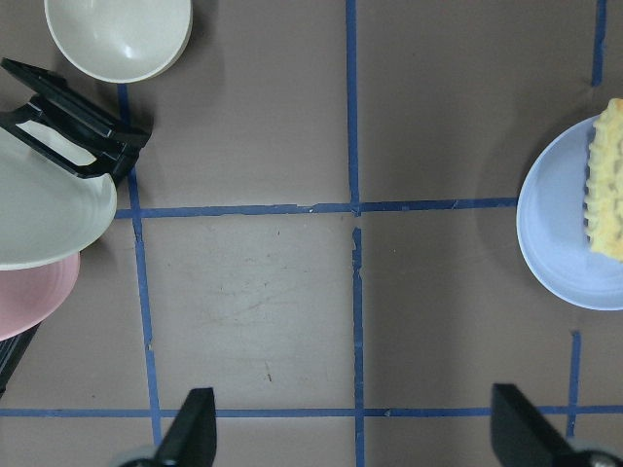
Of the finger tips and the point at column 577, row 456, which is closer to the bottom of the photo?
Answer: the point at column 577, row 456
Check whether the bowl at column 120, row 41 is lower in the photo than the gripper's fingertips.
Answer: no
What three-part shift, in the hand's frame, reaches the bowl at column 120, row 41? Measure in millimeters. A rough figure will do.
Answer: left 213 millimeters / up 221 millimeters / forward 326 millimeters
